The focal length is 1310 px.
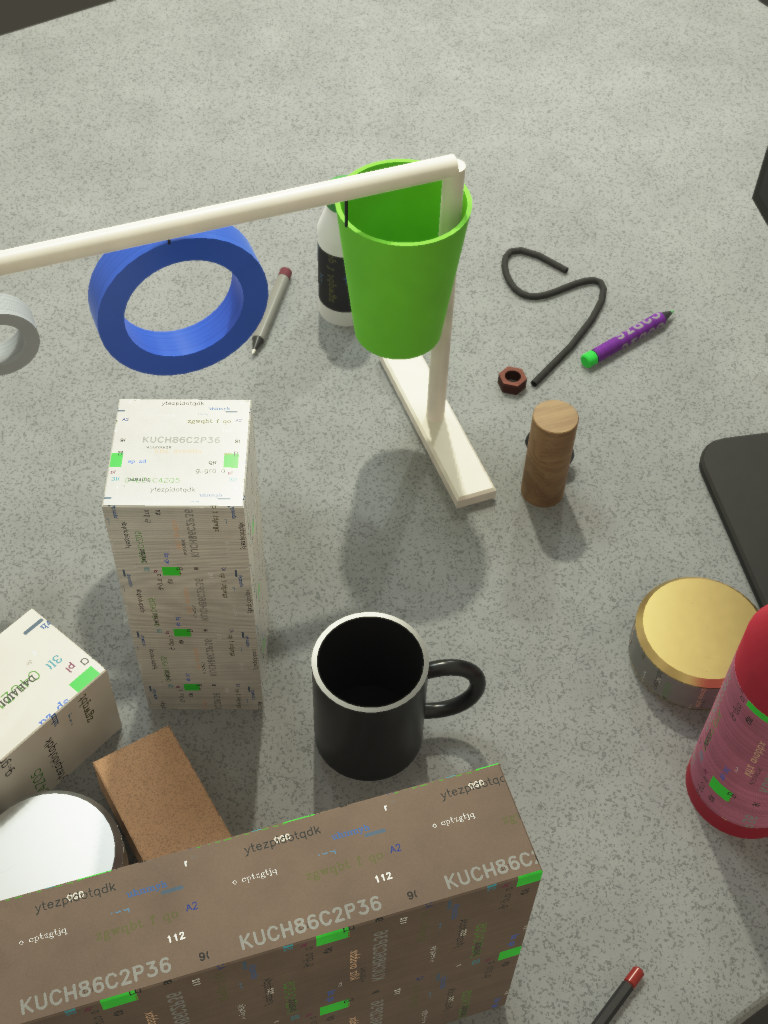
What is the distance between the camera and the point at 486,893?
0.581 m

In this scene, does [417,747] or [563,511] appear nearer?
[417,747]

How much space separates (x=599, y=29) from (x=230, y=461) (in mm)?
844

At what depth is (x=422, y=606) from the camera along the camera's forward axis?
2.905 ft

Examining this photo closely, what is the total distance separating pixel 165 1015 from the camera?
0.575 m

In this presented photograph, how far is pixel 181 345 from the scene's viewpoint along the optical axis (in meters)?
0.846

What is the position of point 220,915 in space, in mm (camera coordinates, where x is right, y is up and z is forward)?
(-70, -174, 565)

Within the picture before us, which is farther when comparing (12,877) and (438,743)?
(438,743)

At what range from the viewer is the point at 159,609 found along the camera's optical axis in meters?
0.744

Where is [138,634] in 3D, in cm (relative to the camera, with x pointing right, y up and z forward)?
(-14.3, -7.1, 76.4)

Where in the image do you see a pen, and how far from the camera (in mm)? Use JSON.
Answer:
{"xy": [271, 308], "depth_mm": 1050}

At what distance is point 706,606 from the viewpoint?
2.781 ft

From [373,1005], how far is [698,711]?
0.302m

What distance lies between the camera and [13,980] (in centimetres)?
54.6

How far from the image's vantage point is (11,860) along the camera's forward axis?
730 mm

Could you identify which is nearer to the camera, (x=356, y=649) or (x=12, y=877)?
(x=12, y=877)

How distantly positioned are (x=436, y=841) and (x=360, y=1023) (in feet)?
0.469

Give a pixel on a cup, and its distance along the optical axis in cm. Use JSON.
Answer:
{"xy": [396, 273], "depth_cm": 81.7}

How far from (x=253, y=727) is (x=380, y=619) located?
0.116 metres
